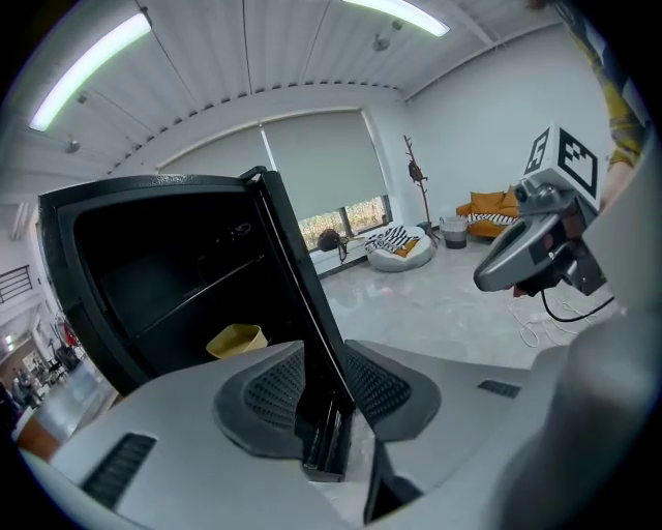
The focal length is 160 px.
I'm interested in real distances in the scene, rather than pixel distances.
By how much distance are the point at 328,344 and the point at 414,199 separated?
2.802 m

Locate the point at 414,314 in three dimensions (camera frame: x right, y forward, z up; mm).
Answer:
(678, 1137, -391)

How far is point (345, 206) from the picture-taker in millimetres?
2445

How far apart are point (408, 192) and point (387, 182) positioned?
0.400m

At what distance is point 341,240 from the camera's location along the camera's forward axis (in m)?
2.305

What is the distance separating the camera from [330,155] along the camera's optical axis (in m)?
2.081

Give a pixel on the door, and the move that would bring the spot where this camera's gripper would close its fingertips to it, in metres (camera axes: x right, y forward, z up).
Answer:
(294, 278), offset (-0.092, 0.250, 0.022)

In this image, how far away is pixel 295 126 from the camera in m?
1.821

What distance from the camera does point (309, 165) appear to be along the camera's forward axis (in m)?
2.022

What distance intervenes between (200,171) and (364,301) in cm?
268.6

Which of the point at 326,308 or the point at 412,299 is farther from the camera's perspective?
the point at 412,299

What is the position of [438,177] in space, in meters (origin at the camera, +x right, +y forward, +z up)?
(1.942, 2.258, 1.588)

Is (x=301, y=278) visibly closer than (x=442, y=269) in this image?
Yes

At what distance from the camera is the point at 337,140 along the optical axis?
6.753 feet

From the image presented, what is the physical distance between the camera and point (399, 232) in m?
2.190

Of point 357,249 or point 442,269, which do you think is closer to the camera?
point 442,269

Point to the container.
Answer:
(237, 339)

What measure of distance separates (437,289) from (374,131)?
2658 mm

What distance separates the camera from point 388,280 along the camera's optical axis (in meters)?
1.759
